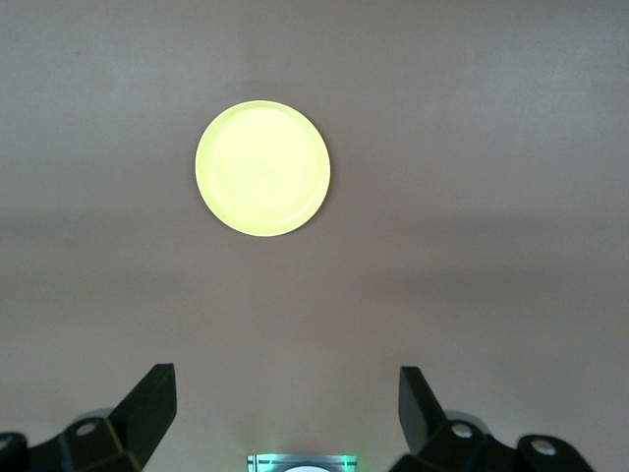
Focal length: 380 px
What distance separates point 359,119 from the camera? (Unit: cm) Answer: about 51.8 cm
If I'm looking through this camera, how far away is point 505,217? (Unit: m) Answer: about 0.550 m
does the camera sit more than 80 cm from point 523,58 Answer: no
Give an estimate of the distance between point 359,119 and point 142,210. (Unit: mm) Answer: about 336 mm
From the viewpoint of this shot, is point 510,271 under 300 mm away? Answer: no
